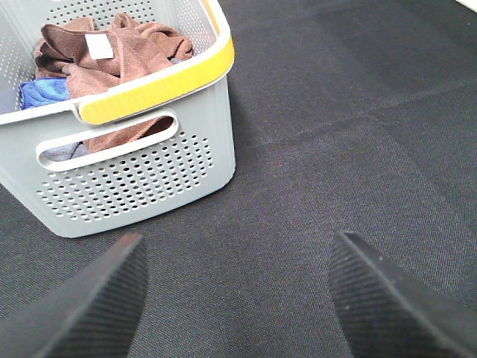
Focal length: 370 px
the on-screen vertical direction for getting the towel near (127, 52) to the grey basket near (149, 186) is down
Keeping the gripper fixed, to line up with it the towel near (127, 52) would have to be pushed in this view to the right.
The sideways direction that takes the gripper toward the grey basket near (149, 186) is left.
